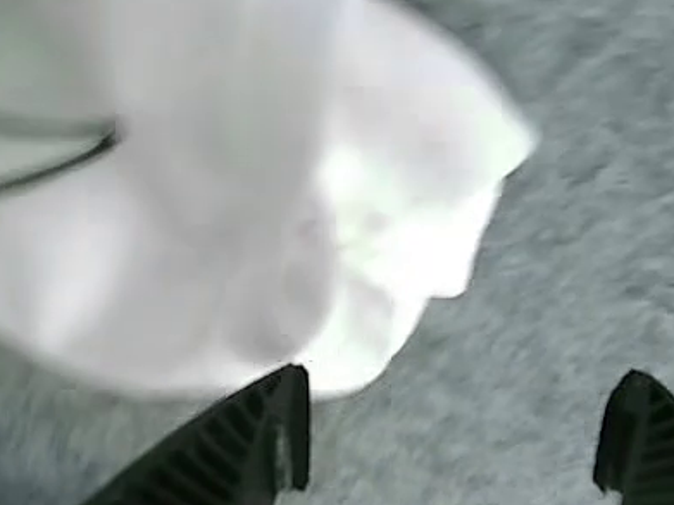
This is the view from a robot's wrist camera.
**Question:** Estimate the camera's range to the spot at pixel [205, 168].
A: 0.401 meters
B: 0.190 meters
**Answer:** B

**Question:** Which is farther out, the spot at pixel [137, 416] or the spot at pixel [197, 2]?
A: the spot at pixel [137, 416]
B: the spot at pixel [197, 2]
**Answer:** A

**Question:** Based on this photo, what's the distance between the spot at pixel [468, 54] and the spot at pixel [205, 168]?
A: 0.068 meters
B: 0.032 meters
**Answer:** A

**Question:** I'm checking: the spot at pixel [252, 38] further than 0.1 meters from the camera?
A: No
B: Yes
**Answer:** B

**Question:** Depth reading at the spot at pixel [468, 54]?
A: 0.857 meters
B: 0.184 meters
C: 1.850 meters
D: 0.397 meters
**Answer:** B

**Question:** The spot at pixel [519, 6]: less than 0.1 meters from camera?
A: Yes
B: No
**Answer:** B

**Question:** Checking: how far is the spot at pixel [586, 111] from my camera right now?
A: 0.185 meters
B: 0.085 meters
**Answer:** A

